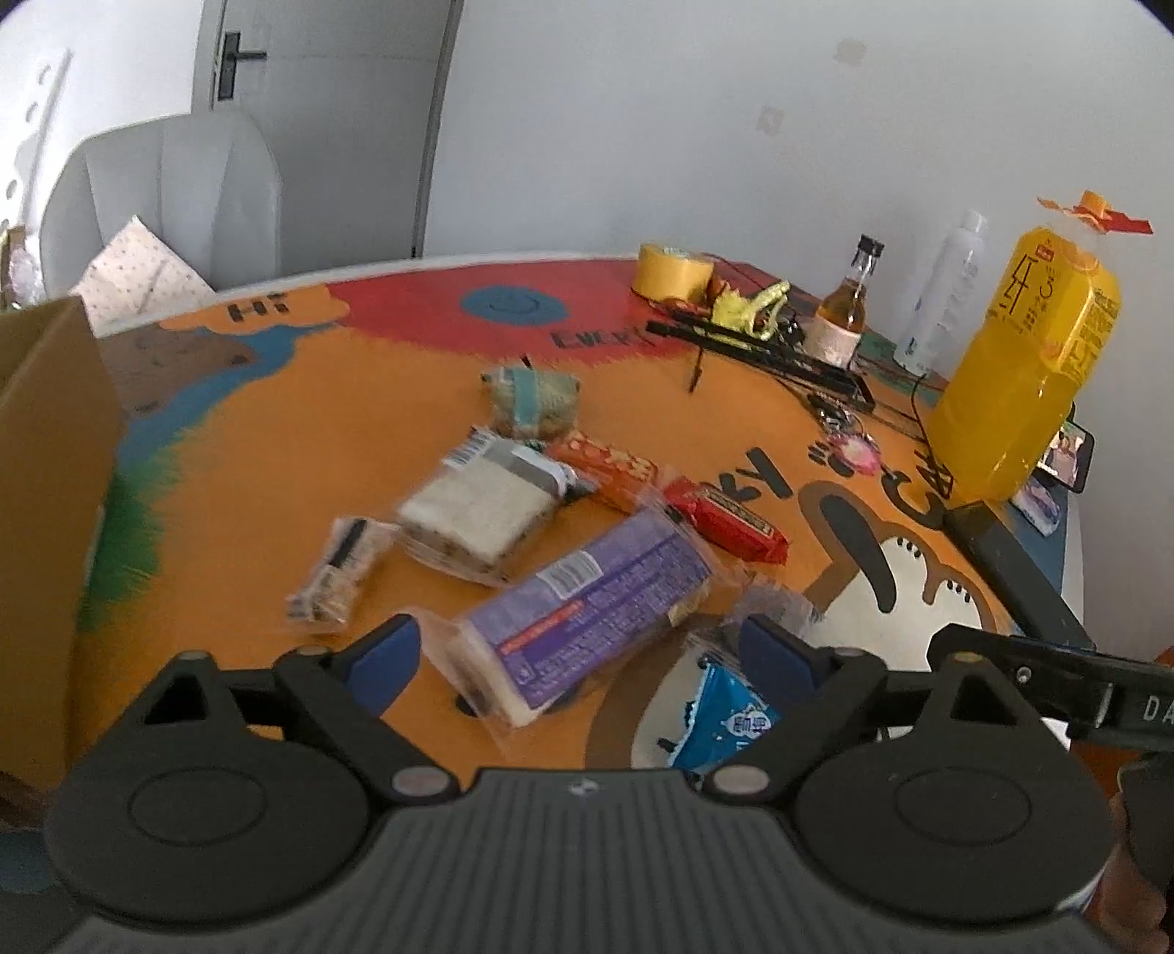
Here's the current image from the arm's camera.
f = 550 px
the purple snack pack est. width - 4.1 centimetres
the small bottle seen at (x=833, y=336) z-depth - 47.6 centimetres
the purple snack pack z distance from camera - 19.7 centimetres
